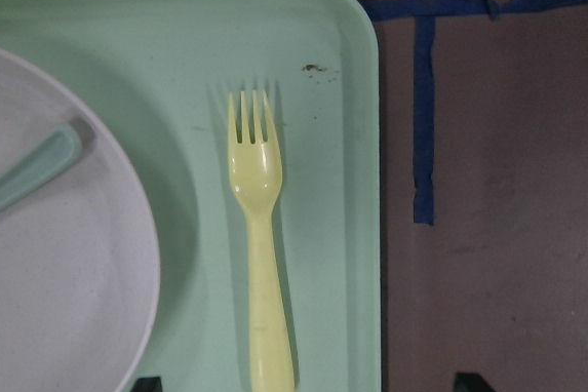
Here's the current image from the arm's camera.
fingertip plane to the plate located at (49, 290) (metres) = 0.08
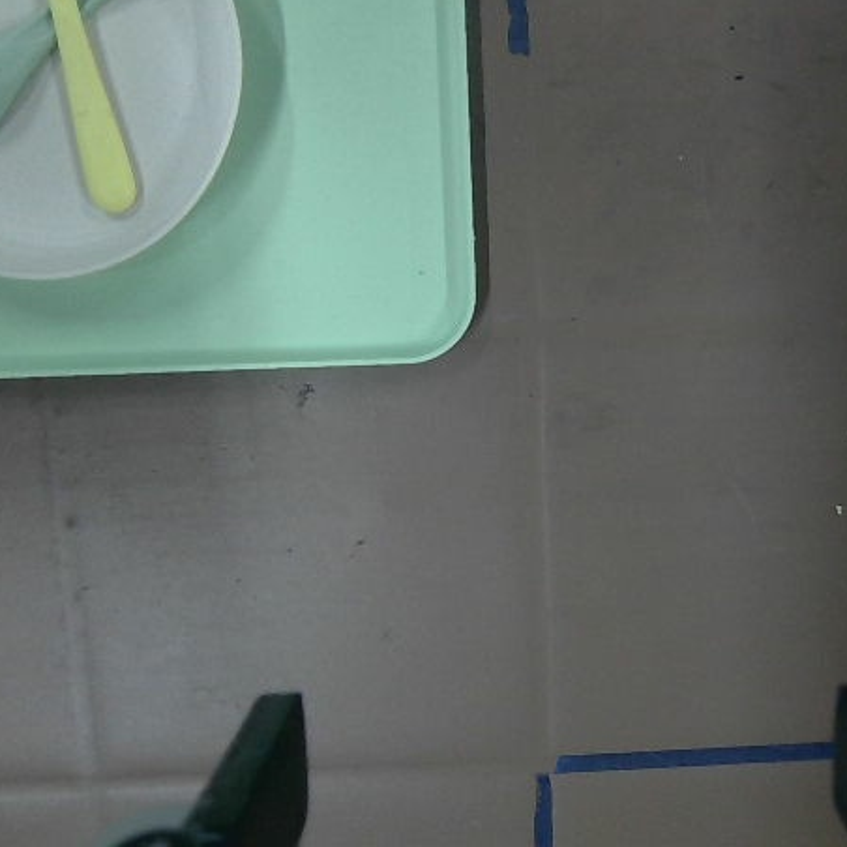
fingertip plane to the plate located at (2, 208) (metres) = 0.28
